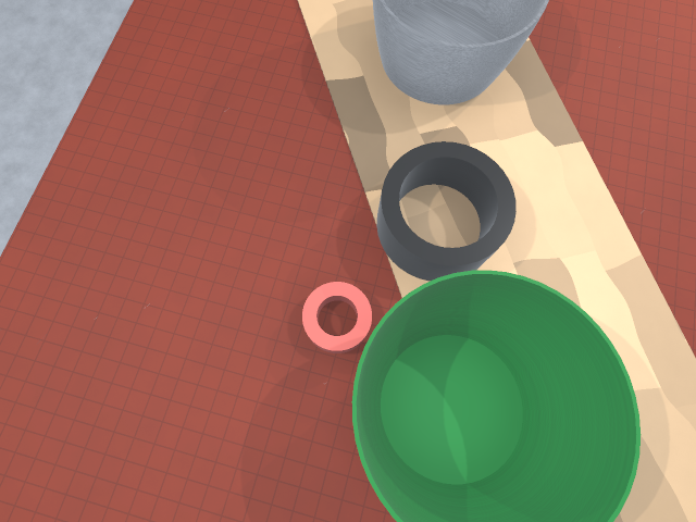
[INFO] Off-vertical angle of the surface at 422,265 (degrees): 0
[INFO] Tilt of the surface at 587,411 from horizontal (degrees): 81
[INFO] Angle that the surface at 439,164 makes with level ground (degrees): 90
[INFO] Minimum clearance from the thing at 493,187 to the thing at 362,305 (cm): 4
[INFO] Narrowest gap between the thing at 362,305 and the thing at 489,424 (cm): 2
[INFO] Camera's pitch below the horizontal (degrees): 73
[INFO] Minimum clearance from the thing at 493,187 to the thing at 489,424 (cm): 3
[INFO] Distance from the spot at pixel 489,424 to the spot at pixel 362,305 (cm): 13
